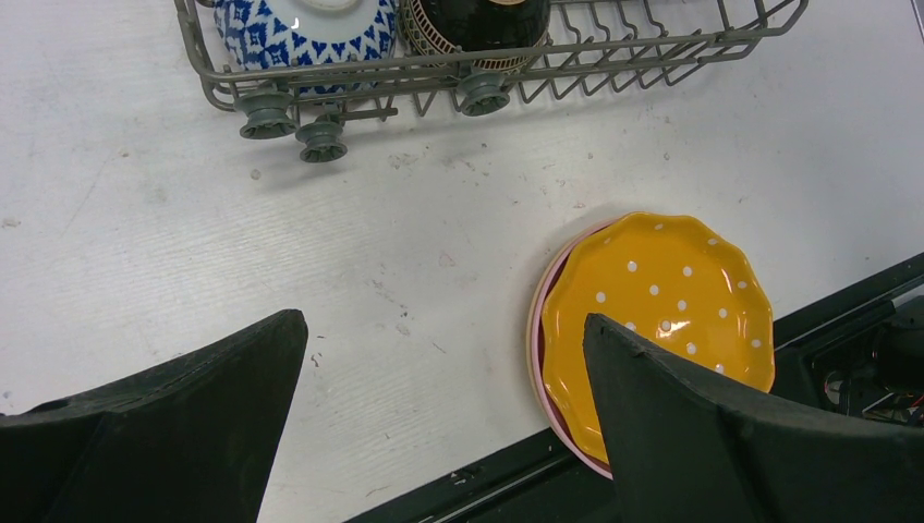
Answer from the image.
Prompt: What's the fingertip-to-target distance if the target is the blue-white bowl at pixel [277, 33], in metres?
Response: 0.215

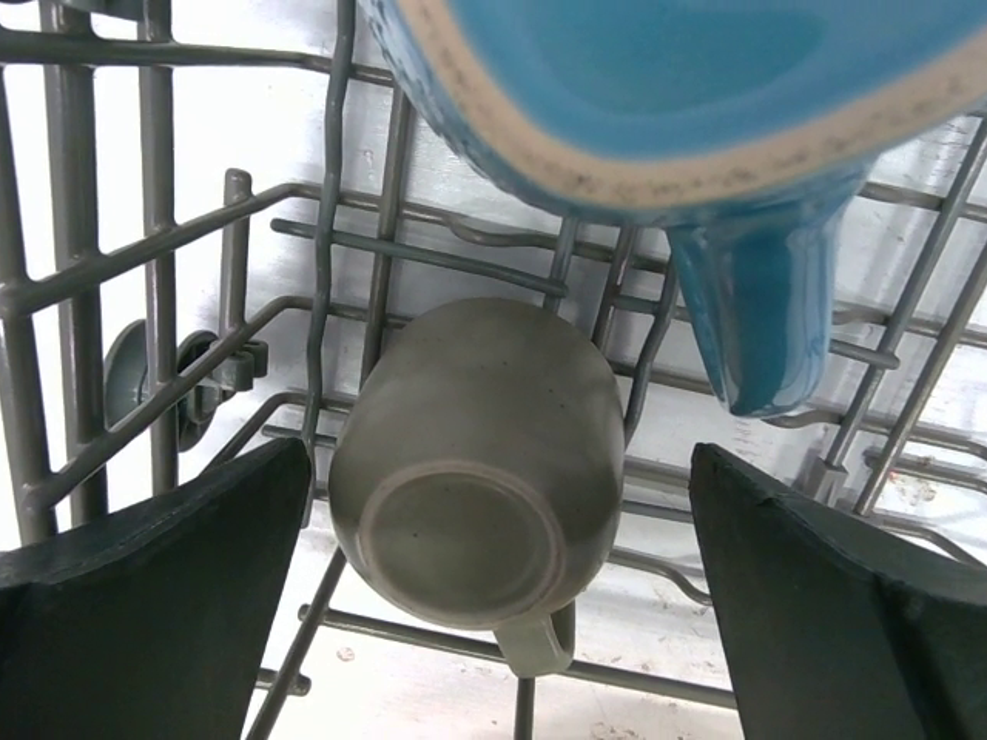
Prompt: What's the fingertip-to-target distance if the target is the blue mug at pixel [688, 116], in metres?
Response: 0.110

